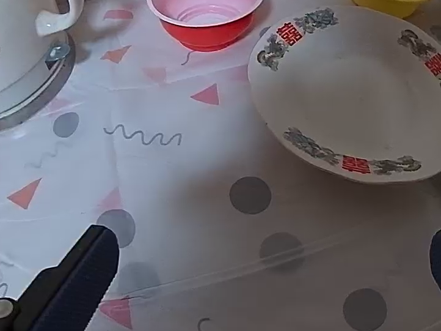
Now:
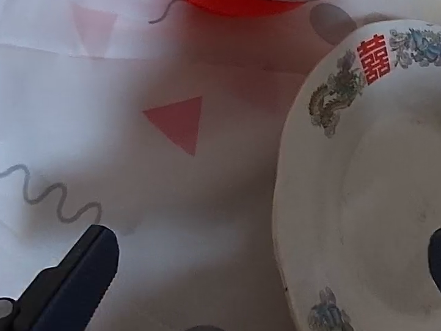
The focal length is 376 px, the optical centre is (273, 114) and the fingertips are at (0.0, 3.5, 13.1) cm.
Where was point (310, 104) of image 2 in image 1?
[258, 59]
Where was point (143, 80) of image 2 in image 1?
[188, 86]
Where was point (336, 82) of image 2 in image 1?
[269, 48]
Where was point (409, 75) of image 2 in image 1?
[316, 35]
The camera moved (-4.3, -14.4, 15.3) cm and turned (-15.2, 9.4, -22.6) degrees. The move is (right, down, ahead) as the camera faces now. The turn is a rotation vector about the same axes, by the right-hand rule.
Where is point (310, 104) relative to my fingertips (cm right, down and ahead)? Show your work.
In image 1: (258, 59)
Lens distortion: small
With the camera's turn undone = (258, 59) rotated by (15.2, -9.4, 22.6) degrees = (238, -63)
Parallax in y = -63 - 104 = -167 px
Pixels from centre = -63 - 114 = -177 px
Depth = (focal length * move down - pixels from centre * move ahead) / parallax = (376 * (-14.4) - (-177) * 15.3) / (-167) = (-5414.4 - (-2708.1)) / (-167) = -2706.3 / (-167) = 16.2 cm
Right of the camera = (x - centre x) * depth / focal length = (310 - 273) * 16.2 / 376 = 1.6 cm
Down from the camera = (y - centre y) * depth / focal length = (104 - 114) * 16.2 / 376 = -0.4 cm
From the fingertips = (right, down, depth) - fingertips = (1.6, -0.4, 16.2) - (0.0, 3.5, 13.1) = (1.6, -3.9, 3.1) cm
Between the fingers? no
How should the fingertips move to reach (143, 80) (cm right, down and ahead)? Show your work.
In image 1: (188, 86)
Lens distortion: small
With the camera's turn undone = (188, 86) rotated by (15.2, -9.4, 22.6) degrees = (154, -69)
Parallax in y = -69 - 80 = -149 px
Pixels from centre = -69 - 114 = -183 px
Depth = (focal length * move down - pixels from centre * move ahead) / parallax = (376 * (-14.4) - (-183) * 15.3) / (-149) = (-5414.4 - (-2799.9)) / (-149) = -2614.5 / (-149) = 17.5 cm
Right of the camera ~ -6.3 cm
Down from the camera ~ -1.6 cm
From the fingertips = (right, down, depth) - fingertips = (-6.3, -1.6, 17.5) - (0.0, 3.5, 13.1) = (-6.3, -5.1, 4.4) cm
Between the fingers? no
